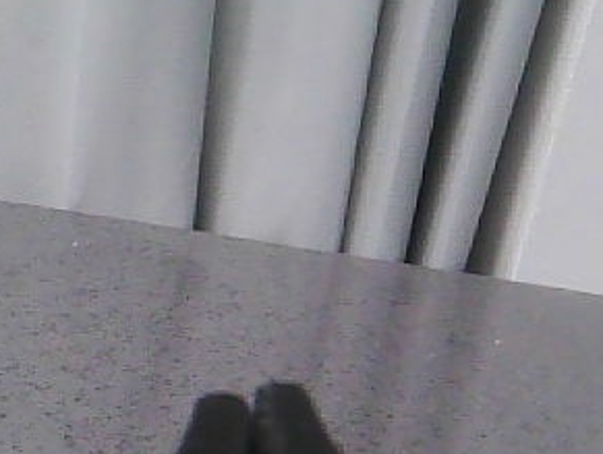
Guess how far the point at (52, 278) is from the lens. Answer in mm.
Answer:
602
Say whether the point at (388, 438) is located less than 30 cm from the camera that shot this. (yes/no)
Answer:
no
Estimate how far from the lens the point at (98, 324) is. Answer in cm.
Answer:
55.8
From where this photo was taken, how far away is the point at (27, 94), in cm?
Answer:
71.9
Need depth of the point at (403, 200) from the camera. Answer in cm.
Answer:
74.9
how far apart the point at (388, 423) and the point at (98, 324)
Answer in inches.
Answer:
6.6
